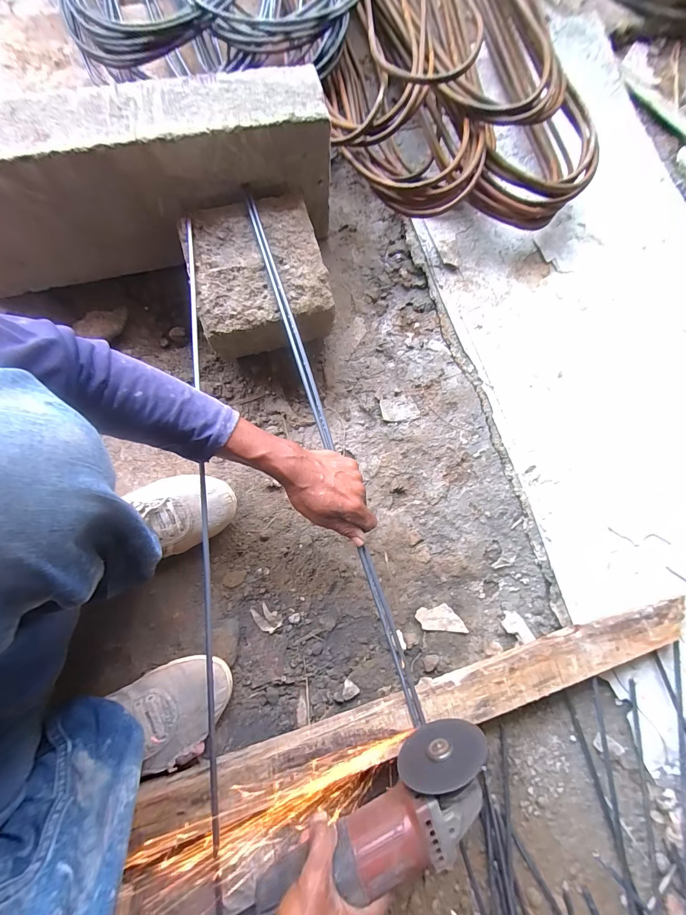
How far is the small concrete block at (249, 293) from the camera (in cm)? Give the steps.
Edge pixels: (242, 203), (273, 351)
Actual size ≈ 24.5 cm
Size in pixels = sqrt((273 - 242)^2 + (351 - 203)^2) = 151 px
Focal length ≈ 350 px
Distance from the camera = focal length * actual size / size in pixels = 350 * 24.5 / 151 = 56.8 cm
